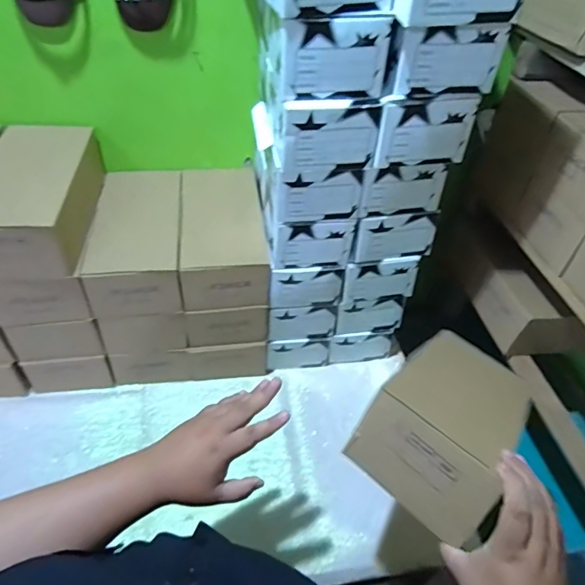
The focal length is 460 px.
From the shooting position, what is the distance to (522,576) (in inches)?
16.66

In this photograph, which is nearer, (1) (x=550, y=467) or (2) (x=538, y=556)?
(2) (x=538, y=556)

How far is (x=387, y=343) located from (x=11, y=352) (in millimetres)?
665

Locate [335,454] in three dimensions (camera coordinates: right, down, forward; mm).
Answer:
(72, 273, 826)

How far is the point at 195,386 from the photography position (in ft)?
2.940

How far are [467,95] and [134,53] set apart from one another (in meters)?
0.505

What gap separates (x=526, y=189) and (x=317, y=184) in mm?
382

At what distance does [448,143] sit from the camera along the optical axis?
592 millimetres

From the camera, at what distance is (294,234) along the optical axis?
67.9 cm

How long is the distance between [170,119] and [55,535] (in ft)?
2.111

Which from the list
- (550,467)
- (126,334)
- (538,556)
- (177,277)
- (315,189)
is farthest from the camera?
(550,467)

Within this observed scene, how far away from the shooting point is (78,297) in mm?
700

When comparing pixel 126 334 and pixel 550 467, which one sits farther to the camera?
pixel 550 467

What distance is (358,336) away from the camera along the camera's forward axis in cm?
89.5

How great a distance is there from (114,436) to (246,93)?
0.644 m

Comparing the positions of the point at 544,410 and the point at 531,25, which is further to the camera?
the point at 544,410

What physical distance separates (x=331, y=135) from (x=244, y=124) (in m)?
0.331

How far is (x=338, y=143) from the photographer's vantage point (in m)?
0.568

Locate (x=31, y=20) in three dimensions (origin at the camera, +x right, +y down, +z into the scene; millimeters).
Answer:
(-382, -398, 629)

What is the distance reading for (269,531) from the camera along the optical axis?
29.28 inches

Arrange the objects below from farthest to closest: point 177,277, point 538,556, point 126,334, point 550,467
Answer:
point 550,467, point 126,334, point 177,277, point 538,556

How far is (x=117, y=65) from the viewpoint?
27.58 inches

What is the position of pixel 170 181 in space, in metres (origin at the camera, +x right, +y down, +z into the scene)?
(-0.229, -0.209, 0.840)
